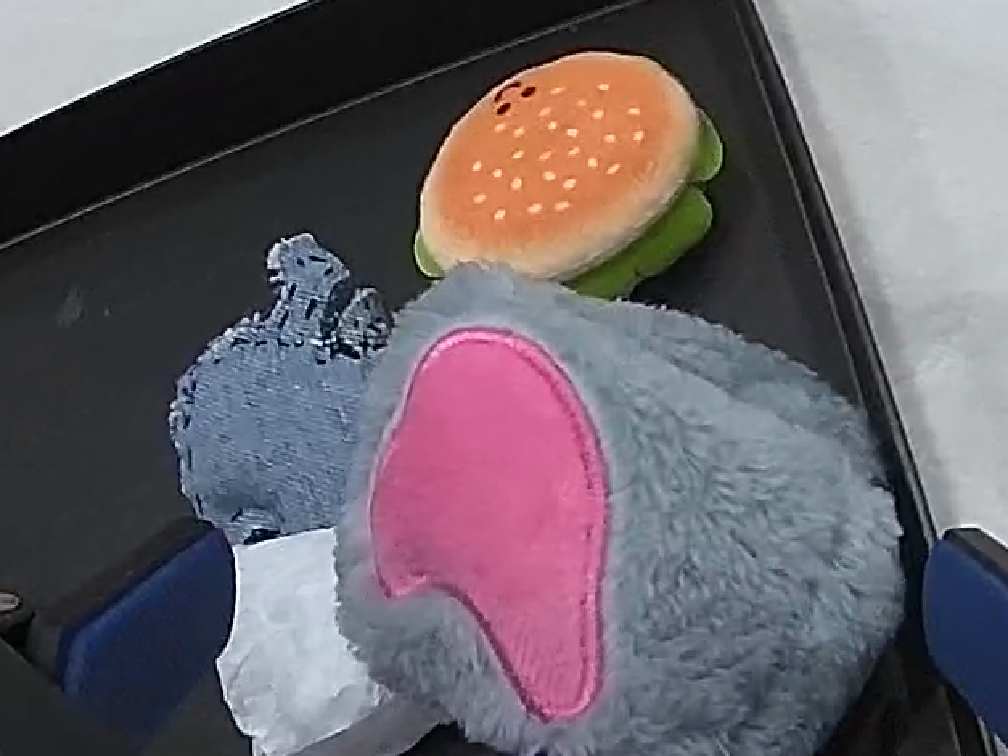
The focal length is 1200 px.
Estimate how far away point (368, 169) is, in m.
0.29
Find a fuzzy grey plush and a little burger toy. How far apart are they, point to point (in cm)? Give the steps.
Fuzzy grey plush: pixel (639, 558), depth: about 14.2 cm
Little burger toy: pixel (569, 172), depth: about 22.8 cm
Offset in the image plane: about 5.3 cm
Depth offset = 22.8 - 14.2 = 8.6 cm
Straight-line distance = sqrt(offset in the image plane^2 + depth offset^2) = sqrt(5.3^2 + 8.6^2) = 10.1 cm
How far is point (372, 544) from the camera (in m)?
0.16
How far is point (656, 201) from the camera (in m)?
0.22
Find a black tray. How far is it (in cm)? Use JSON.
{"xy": [158, 299], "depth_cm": 29.0}
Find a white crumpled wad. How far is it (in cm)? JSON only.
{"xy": [299, 669], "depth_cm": 19.2}
